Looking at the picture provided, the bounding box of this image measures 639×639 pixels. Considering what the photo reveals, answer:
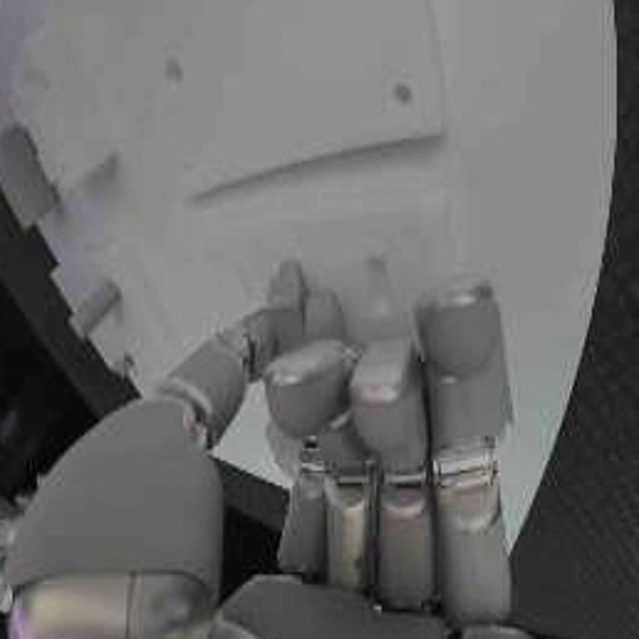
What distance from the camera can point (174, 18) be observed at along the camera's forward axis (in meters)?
0.103

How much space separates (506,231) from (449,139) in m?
0.030

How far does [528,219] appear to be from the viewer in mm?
100

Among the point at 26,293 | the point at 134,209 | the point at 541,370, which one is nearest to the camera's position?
the point at 541,370

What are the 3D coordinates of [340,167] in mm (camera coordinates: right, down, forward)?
(8, -44, 120)

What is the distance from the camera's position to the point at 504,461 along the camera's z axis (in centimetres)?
15.4

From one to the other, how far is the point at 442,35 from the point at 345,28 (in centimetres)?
2.7

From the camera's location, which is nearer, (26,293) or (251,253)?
(251,253)

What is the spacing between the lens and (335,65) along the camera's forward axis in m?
0.095

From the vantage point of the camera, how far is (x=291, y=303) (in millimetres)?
123

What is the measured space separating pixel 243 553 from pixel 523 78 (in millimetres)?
853

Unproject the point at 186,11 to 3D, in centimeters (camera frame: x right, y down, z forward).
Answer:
(-4.3, -9.1, 10.0)

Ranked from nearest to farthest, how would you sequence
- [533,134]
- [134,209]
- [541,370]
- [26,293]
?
1. [533,134]
2. [541,370]
3. [134,209]
4. [26,293]

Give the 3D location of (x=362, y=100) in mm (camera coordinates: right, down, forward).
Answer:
(14, -53, 97)

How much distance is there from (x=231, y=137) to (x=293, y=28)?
0.042 m

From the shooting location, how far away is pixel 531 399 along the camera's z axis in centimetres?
13.0

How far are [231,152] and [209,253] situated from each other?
1.92 inches

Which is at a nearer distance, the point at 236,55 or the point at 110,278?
the point at 236,55

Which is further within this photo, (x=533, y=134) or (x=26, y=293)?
(x=26, y=293)

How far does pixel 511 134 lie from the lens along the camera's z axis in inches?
3.57

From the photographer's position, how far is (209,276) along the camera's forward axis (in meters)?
0.174

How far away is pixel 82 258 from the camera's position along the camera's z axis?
210 mm

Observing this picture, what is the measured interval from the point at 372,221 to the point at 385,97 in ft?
0.111
